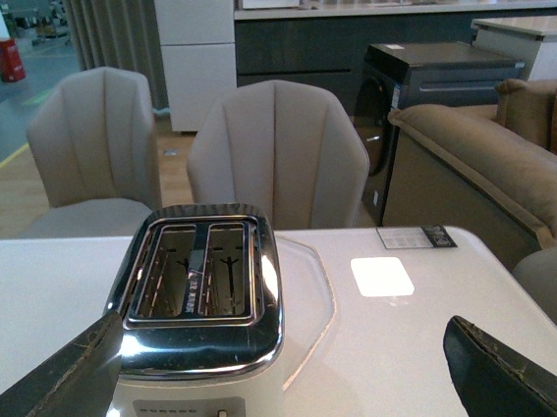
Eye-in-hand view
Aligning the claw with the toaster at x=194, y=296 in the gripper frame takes 2 in left and 5 in down.
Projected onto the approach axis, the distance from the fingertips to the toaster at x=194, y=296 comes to 7 in.
